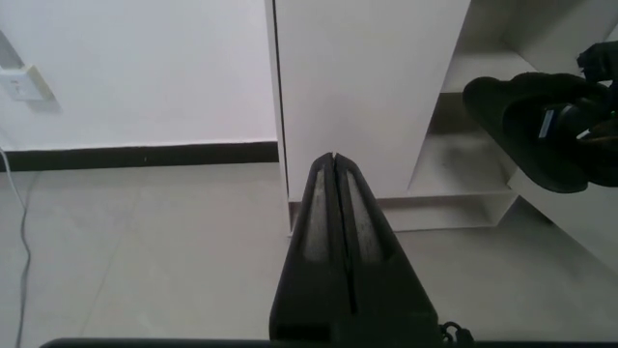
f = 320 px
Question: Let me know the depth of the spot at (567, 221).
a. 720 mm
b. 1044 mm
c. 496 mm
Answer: c.

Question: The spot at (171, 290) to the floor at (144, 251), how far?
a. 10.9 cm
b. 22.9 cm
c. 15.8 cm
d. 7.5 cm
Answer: a.

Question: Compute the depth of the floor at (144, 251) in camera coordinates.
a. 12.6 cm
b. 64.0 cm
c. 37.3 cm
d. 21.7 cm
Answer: b.

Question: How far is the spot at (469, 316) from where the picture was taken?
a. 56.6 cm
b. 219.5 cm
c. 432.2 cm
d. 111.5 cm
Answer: a.

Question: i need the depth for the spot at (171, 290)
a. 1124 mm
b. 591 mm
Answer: b.

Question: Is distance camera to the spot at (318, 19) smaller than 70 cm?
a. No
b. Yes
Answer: b.

